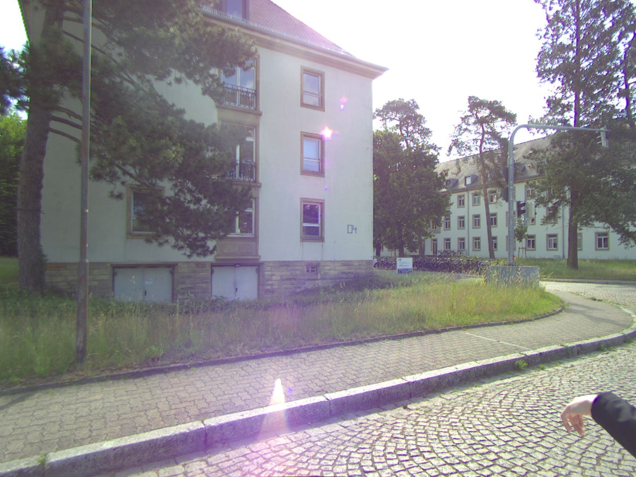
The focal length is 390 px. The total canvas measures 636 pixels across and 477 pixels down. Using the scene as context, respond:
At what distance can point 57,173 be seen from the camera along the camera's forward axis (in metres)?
15.3

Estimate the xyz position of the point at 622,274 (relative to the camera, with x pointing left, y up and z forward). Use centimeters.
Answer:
(-1779, -205, 2309)

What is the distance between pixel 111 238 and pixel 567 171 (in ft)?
87.9

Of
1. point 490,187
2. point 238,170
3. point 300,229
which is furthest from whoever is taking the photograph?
point 490,187

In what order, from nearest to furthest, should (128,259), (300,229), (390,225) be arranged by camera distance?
1. (128,259)
2. (300,229)
3. (390,225)

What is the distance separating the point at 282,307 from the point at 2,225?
45158mm

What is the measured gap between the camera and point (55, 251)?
50.0 feet

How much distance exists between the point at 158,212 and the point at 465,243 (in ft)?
204

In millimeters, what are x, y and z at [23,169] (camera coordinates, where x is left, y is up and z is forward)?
(8731, 1961, 11503)

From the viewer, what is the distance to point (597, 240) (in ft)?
160

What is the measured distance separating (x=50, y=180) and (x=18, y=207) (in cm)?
417

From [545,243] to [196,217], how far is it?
5596 cm

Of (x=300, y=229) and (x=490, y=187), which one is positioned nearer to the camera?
(x=300, y=229)

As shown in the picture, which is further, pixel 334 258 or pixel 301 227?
pixel 301 227

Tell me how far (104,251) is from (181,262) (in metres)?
3.14

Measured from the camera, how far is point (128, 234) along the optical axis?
54.4 feet

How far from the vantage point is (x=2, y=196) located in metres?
41.2

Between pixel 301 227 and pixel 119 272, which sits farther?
pixel 301 227

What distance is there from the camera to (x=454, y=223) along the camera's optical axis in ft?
220

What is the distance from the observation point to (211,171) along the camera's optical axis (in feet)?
32.1

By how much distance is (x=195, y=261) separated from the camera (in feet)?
58.9

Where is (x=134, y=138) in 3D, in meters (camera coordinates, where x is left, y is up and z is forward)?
(3.67, 1.91, 7.78)

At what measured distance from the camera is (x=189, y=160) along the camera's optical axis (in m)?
9.21
